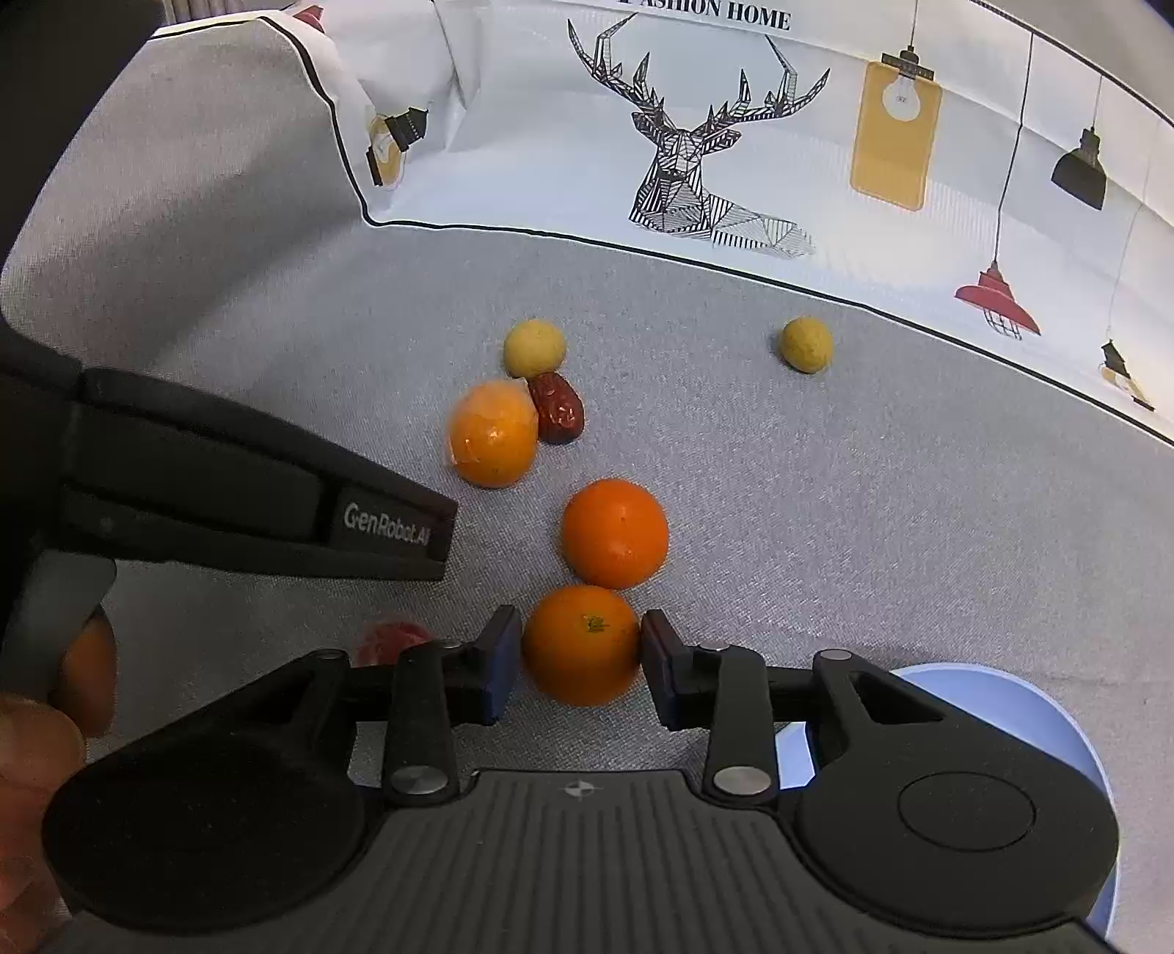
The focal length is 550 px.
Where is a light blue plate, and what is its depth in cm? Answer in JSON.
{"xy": [996, 697], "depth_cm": 14.5}
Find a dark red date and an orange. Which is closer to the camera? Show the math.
Dark red date: at (560, 409), depth ≈ 21.8 cm
Orange: at (580, 641), depth ≈ 13.3 cm
Compare the depths: 13.3 < 21.8
Closer: orange
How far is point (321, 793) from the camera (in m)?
0.050
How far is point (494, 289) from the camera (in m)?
0.285
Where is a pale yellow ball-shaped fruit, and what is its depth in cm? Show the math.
Pixel: (536, 346)
Opposite edges: (503, 356), (564, 338)
Size in pixels = sqrt((564 - 503)^2 + (356 - 338)^2) = 64 px
Physical size ≈ 2.8 cm
Depth = focal length * physical size / size in pixels = 550 * 2.8 / 64 = 24.1 cm
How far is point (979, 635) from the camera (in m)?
0.178
